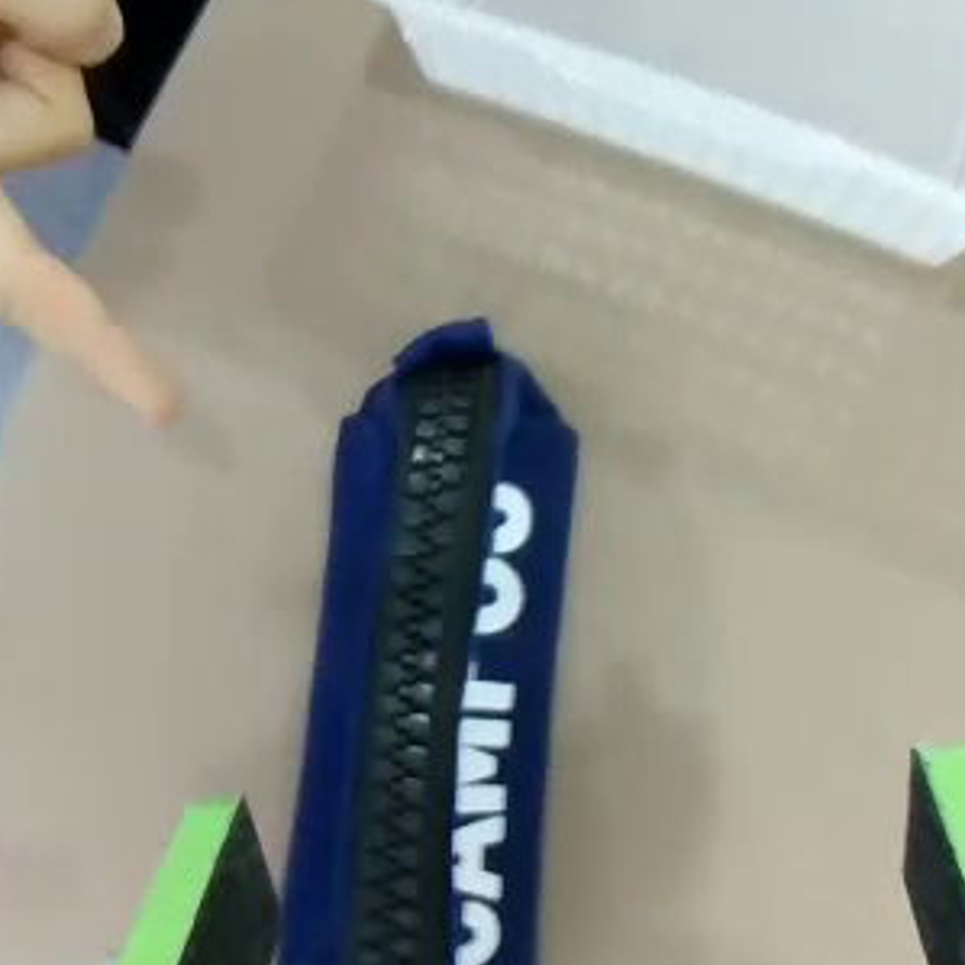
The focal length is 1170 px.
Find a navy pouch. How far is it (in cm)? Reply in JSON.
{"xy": [421, 808], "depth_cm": 27.1}
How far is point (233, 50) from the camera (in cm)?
40.8
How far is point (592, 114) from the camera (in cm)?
37.1
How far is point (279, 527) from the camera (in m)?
0.382
